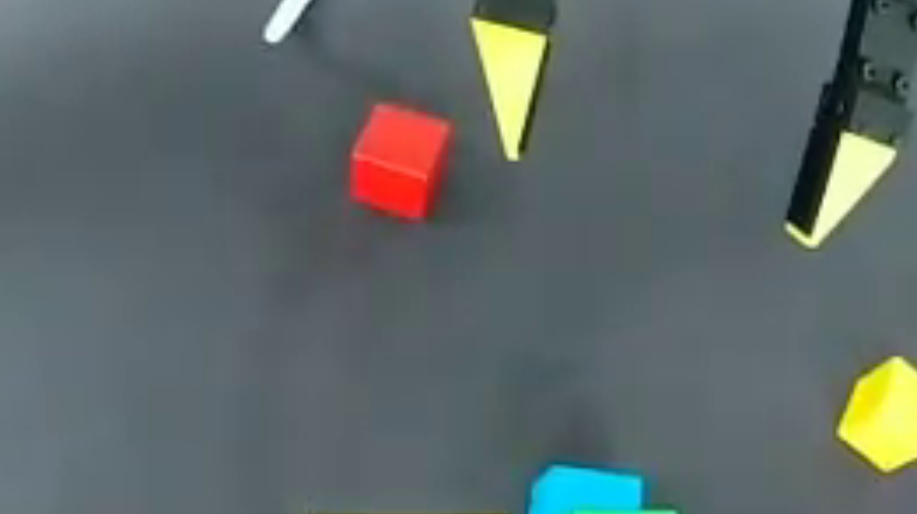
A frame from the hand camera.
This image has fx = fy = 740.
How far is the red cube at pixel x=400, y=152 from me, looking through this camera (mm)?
275
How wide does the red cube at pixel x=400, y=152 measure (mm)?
33
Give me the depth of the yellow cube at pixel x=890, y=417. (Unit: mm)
247
